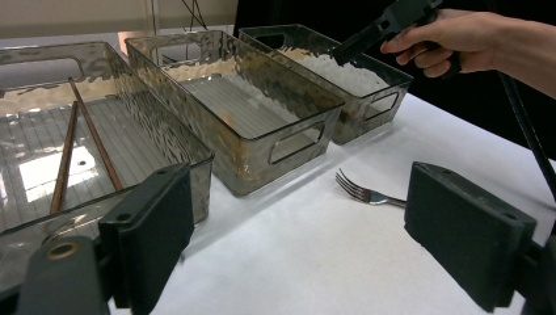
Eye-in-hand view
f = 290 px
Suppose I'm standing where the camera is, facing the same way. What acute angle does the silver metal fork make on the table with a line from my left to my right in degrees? 31
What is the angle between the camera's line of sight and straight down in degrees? 51
